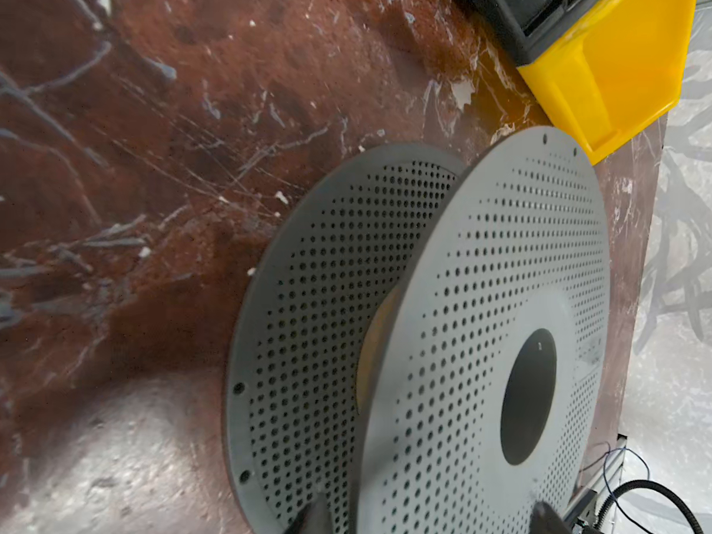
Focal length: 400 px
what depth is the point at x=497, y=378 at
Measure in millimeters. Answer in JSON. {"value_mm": 128}
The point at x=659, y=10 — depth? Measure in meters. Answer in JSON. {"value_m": 0.252}
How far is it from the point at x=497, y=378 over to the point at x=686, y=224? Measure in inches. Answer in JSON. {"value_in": 27.8}
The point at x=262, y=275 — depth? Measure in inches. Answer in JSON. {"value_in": 5.6}
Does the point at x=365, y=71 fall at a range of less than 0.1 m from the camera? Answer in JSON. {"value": false}
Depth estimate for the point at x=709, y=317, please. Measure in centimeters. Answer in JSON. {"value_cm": 56.1}
